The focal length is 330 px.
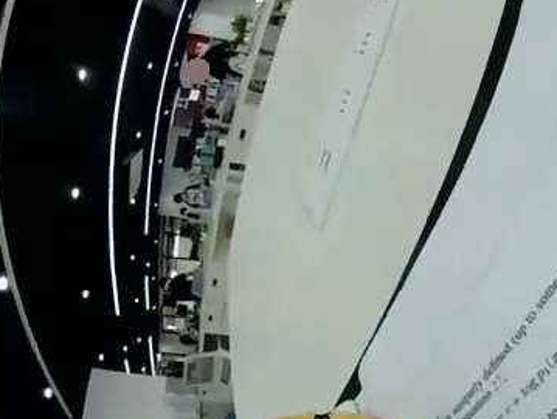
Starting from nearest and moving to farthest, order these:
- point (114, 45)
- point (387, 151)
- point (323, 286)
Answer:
1. point (387, 151)
2. point (323, 286)
3. point (114, 45)

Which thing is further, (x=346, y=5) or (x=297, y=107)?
(x=297, y=107)

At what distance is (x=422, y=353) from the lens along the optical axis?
0.090 m

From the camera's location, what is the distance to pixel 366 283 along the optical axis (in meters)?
0.157

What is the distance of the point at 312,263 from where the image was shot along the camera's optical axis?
243 mm

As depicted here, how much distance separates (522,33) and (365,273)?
0.433 feet

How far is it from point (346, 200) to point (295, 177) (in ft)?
0.450

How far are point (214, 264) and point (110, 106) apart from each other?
3454mm

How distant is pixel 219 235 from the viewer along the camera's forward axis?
2570mm

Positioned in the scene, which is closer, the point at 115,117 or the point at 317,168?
the point at 317,168

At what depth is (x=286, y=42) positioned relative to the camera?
58.9 cm

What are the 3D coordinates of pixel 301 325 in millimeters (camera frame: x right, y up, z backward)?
(18, -90, -245)

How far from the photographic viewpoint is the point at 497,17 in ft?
0.283

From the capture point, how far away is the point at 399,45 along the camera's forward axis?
16.1cm

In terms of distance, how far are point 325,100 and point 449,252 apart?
21.9 cm

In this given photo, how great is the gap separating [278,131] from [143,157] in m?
6.178

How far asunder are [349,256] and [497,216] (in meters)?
0.113

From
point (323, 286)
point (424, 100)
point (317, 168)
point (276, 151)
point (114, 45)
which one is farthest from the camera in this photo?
point (114, 45)

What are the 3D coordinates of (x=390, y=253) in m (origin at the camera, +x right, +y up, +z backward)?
(0.050, -0.019, -0.140)

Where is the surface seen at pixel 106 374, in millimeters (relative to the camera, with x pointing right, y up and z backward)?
(-2572, -2207, -3815)

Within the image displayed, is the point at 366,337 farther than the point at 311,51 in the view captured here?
No

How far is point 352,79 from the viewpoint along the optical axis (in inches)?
8.75

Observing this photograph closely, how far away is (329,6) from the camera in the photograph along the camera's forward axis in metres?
0.327
